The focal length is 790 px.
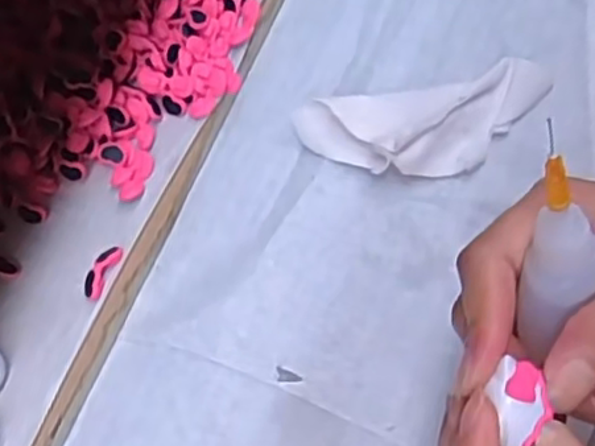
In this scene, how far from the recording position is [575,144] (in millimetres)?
349

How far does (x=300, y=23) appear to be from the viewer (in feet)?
1.258

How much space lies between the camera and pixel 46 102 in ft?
1.125

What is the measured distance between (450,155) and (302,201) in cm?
6.9

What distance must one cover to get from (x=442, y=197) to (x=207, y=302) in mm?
112

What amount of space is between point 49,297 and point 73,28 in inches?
4.75

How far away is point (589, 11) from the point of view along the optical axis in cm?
37.5

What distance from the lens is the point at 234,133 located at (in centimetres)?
36.3

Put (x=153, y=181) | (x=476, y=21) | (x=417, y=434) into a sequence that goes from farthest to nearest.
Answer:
(x=476, y=21)
(x=153, y=181)
(x=417, y=434)

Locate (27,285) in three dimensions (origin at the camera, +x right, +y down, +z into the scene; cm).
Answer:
(-11.2, 2.6, 33.1)

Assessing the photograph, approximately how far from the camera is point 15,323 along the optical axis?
0.326 metres

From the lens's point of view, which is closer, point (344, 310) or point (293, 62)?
point (344, 310)

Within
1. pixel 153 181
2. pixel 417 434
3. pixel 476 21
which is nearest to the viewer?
pixel 417 434

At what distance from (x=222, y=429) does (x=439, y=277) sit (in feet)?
0.358

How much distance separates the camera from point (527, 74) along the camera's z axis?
0.359 meters

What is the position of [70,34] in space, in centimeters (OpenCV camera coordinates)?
(-10.1, -8.4, 35.6)

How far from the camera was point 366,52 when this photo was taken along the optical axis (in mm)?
377

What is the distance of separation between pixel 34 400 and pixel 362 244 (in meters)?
0.146

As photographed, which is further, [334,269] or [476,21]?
[476,21]

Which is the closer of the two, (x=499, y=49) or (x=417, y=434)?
(x=417, y=434)

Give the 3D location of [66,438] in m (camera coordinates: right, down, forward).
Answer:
(-0.092, 0.086, 0.318)

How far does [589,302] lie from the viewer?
0.724 feet

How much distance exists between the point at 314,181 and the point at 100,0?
0.125m
